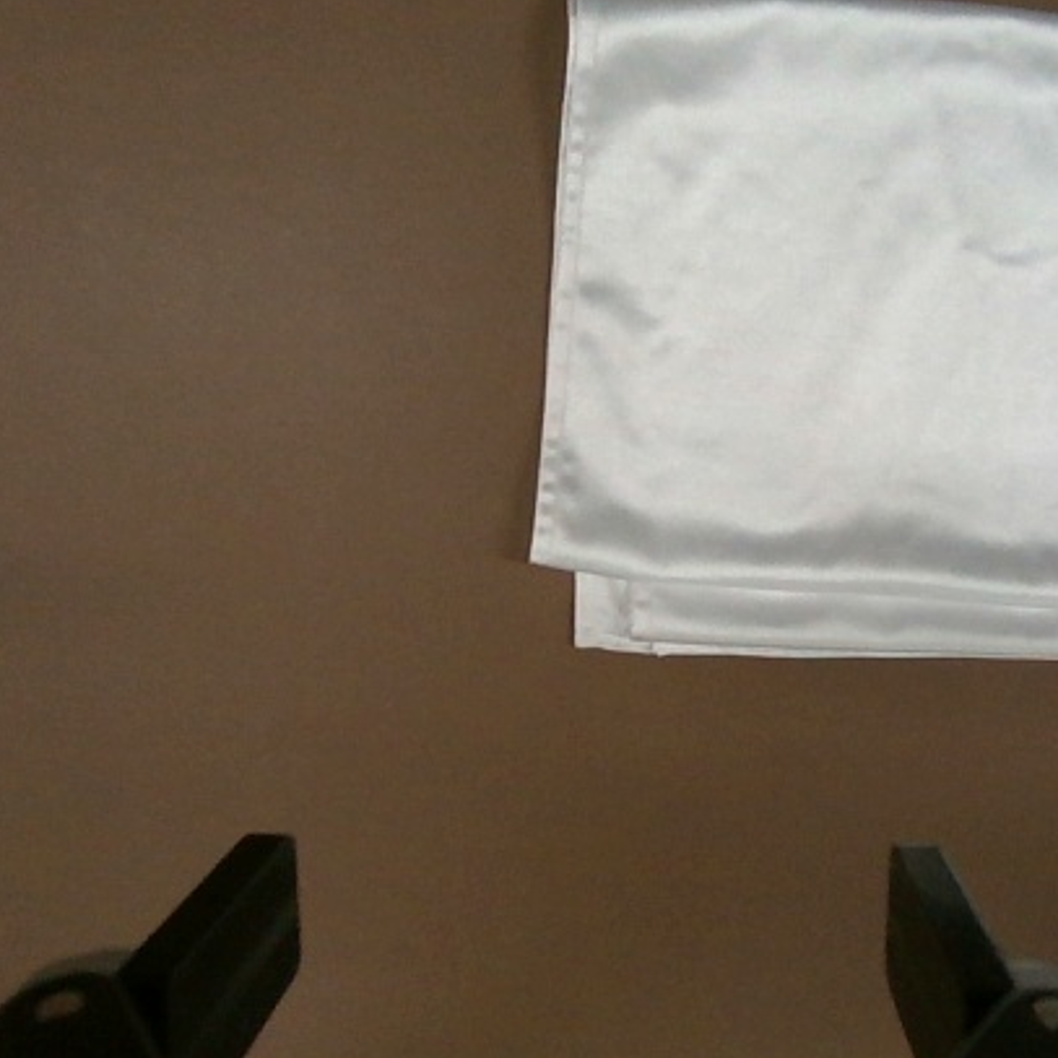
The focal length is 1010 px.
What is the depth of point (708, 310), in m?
0.56
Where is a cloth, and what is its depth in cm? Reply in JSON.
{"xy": [989, 331], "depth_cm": 56.9}
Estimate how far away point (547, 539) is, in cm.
54.8
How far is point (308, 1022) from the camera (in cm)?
58.8
